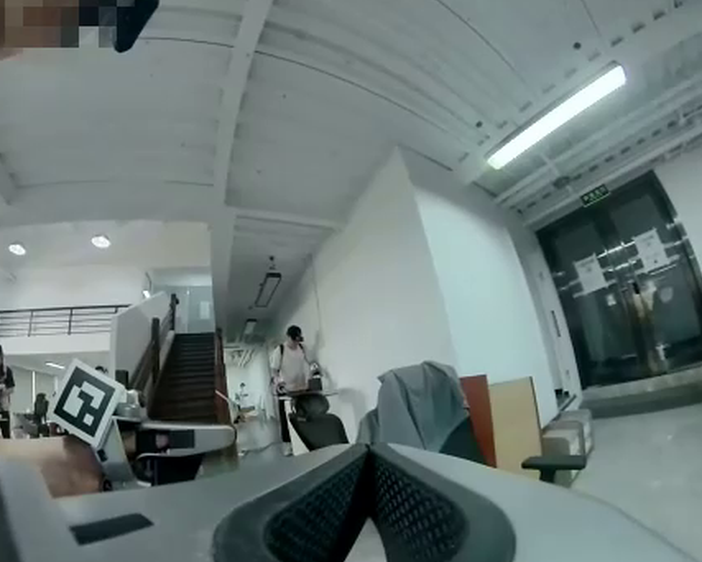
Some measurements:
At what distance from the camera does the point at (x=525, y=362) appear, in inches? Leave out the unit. 67.3
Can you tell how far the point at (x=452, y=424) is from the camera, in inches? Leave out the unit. 32.9
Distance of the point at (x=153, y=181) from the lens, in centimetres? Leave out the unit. 185.6
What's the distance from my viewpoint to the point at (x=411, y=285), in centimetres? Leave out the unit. 175.9
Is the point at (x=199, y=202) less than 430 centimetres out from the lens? yep
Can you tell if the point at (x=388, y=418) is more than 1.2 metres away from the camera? nope
